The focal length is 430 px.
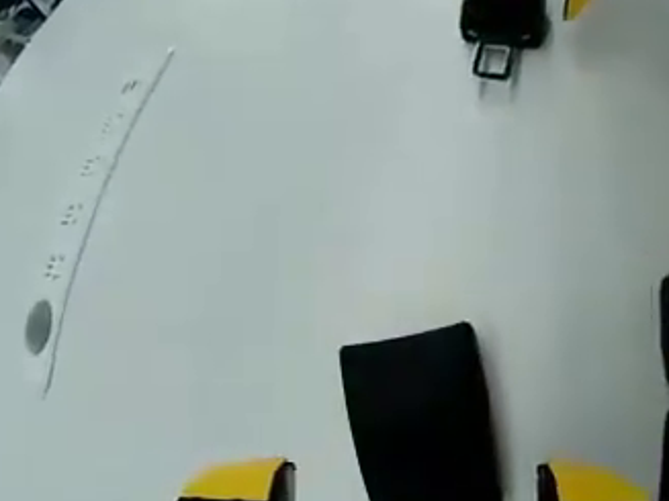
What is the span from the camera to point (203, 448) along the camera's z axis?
0.191 m

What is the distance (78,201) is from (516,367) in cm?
33.0

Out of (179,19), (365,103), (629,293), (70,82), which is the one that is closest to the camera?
(629,293)

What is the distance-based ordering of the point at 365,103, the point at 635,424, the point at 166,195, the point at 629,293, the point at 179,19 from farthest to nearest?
the point at 179,19 → the point at 166,195 → the point at 365,103 → the point at 629,293 → the point at 635,424

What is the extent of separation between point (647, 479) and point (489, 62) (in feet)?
0.729

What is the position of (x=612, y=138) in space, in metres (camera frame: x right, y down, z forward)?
(0.135, -0.057, 0.178)

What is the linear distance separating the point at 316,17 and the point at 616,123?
222mm

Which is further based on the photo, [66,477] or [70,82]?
[70,82]

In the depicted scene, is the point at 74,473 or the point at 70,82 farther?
the point at 70,82

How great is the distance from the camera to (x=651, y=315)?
14.3 cm

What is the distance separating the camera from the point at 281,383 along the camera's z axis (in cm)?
19.0

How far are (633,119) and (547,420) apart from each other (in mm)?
156

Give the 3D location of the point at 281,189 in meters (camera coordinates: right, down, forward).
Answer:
(-0.029, -0.033, 0.232)

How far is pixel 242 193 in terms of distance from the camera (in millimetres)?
242

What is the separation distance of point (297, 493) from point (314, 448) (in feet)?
0.074

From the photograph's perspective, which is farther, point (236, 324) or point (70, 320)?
point (70, 320)

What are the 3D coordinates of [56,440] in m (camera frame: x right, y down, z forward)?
(-0.194, 0.123, 0.229)

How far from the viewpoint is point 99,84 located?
382 mm

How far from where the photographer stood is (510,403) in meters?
0.152

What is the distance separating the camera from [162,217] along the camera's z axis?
0.849 feet

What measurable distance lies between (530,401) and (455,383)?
0.040 m

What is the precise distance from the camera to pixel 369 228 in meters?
0.204

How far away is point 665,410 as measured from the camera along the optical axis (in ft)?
0.414
